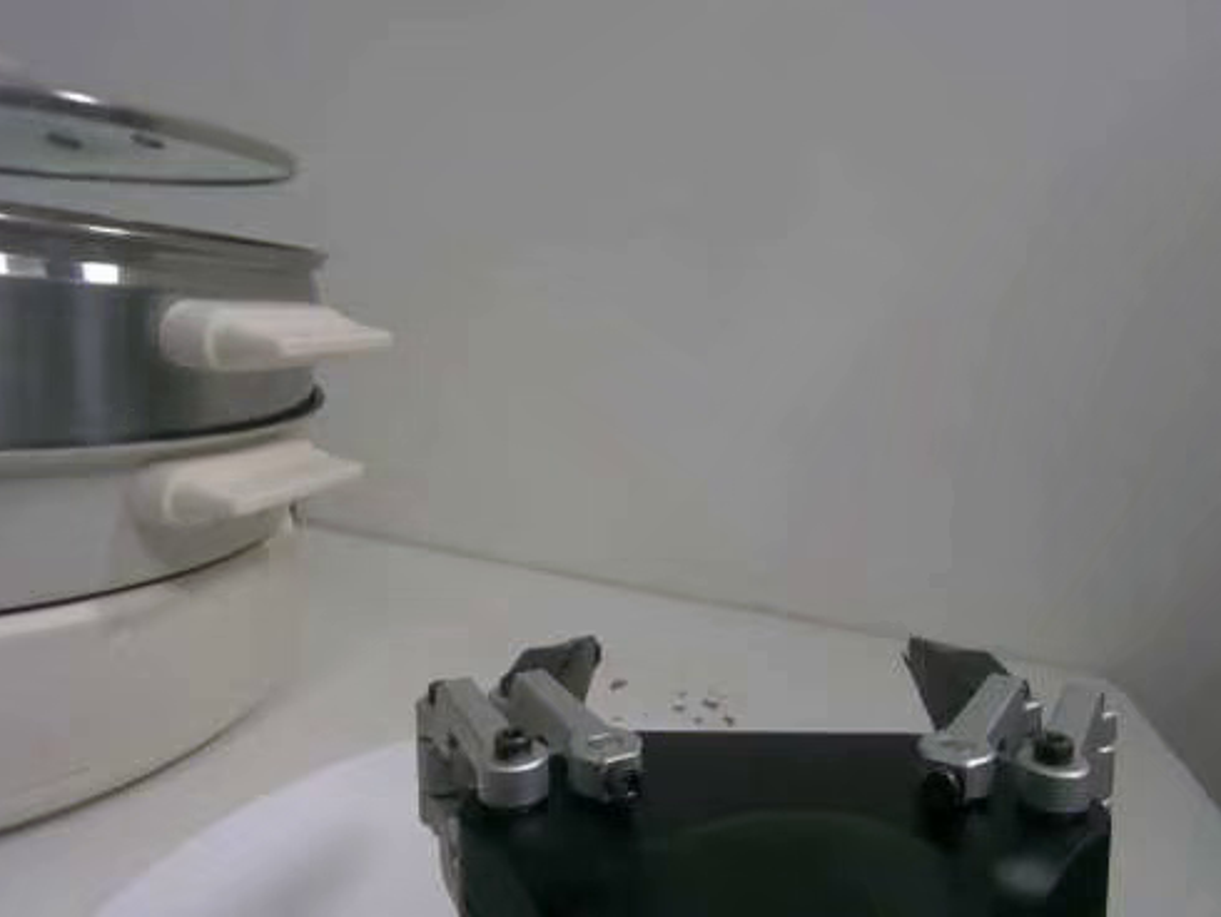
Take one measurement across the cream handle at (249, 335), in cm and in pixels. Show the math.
True size ≈ 9.0 cm
Edges: (160, 335), (389, 335)
Apparent size = 389 - 160 = 229 px
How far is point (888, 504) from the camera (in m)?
0.60
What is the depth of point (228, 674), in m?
0.35
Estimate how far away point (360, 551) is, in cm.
61.7
